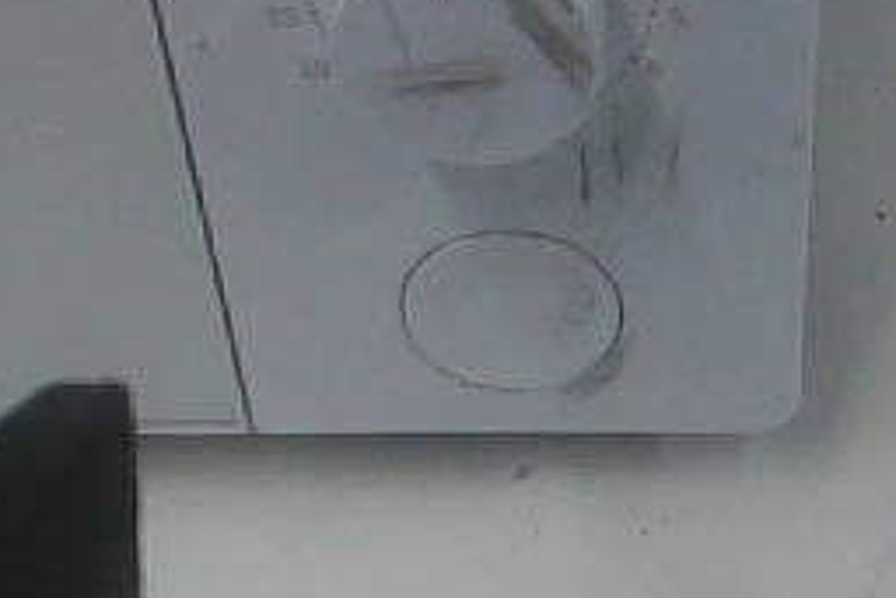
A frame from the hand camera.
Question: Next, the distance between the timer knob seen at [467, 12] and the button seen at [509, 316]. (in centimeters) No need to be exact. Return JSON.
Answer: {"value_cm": 7}

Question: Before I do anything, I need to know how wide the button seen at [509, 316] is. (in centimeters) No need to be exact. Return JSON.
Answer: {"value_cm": 4}

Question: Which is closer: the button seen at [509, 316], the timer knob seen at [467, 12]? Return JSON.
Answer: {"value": "timer knob"}

